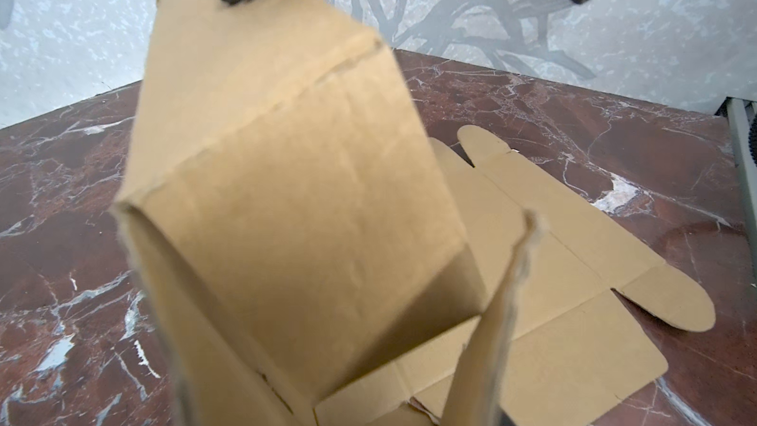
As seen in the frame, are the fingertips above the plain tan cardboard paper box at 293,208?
no
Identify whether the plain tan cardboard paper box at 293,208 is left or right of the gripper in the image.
left
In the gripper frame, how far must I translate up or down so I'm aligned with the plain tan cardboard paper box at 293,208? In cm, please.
up: 6.3 centimetres
